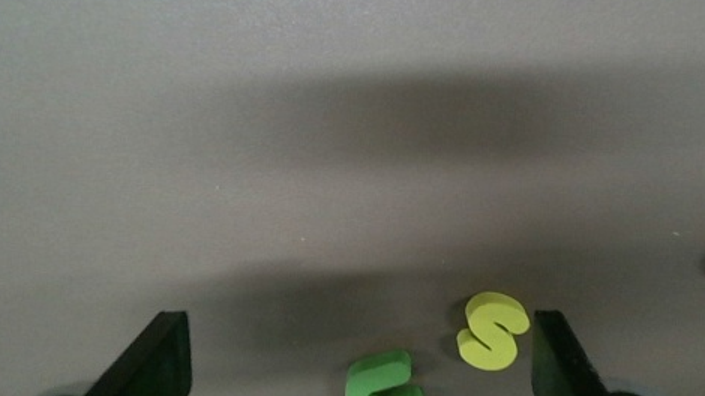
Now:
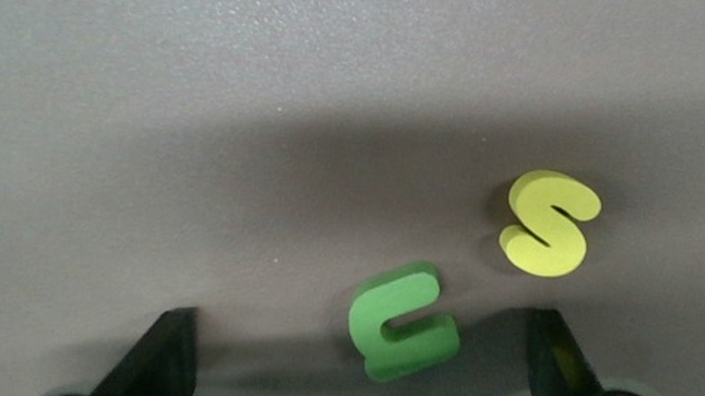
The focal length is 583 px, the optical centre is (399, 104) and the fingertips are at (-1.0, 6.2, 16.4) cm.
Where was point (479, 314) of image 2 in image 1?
[438, 389]
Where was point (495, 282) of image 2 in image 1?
[450, 371]
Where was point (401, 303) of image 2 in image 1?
[383, 382]
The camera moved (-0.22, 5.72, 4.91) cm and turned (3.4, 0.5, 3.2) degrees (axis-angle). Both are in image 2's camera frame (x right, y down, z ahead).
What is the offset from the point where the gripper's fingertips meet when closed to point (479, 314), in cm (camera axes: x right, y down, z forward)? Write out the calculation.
Match in image 1: (438, 389)
Lens distortion: small
Corrected for the turn = (438, 389) rotated by (-3.4, -0.5, -3.2) degrees = (451, 430)
Shift in y = 430 - 314 = 116 px
Pixels from centre = 430 - 104 = 326 px
Depth = (focal length * move down - pixels from centre * move ahead) / shift = (583 * 5.72 - 326 * 4.91) / 116 = (3334.76 - 1600.66) / 116 = 1734.1 / 116 = 14.9 cm
Right of the camera = (x - centre x) * depth / focal length = (479 - 399) * 14.9 / 583 = 2.0 cm
Down from the camera = (y - centre y) * depth / focal length = (314 - 104) * 14.9 / 583 = 5.4 cm
Offset = (right, down, depth) - fingertips = (2.0, 5.4, 14.9) - (-1.0, 6.2, 16.4) = (3.0, -0.8, -1.5) cm
Between the fingers? maybe
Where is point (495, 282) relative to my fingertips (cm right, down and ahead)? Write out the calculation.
Match in image 1: (450, 371)
Lens distortion: small
Corrected for the turn = (450, 371) rotated by (-3.4, -0.5, -3.2) degrees = (463, 411)
Shift in y = 411 - 282 = 129 px
Pixels from centre = 411 - 104 = 307 px
Depth = (focal length * move down - pixels from centre * move ahead) / shift = (583 * 5.72 - 307 * 4.91) / 129 = (3334.76 - 1507.37) / 129 = 1827.39 / 129 = 14.2 cm
Right of the camera = (x - centre x) * depth / focal length = (495 - 399) * 14.2 / 583 = 2.3 cm
Down from the camera = (y - centre y) * depth / focal length = (282 - 104) * 14.2 / 583 = 4.3 cm
Offset = (right, down, depth) - fingertips = (2.3, 4.3, 14.2) - (-1.0, 6.2, 16.4) = (3.3, -1.9, -2.2) cm
Between the fingers? no
